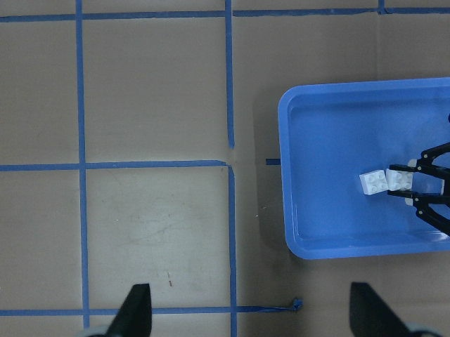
### Compute the depth of the block at <374, 182> in camera coordinates.
50.8 cm

### Would the block at <374, 182> go between two walls 7 cm apart? Reply YES or NO.
YES

